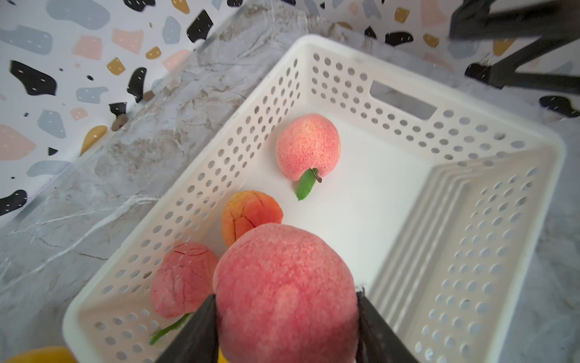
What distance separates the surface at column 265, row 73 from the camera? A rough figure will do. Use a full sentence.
Seen from the camera, the surface at column 265, row 73 lies at a depth of 33 cm.
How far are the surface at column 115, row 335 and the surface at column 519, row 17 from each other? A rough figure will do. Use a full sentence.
distance from the surface at column 115, row 335 to the surface at column 519, row 17 is roughly 32 cm
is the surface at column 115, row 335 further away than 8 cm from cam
Yes.
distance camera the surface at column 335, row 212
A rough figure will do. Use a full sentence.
The surface at column 335, row 212 is at a depth of 24 cm.
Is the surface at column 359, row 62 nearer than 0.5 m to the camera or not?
Yes.
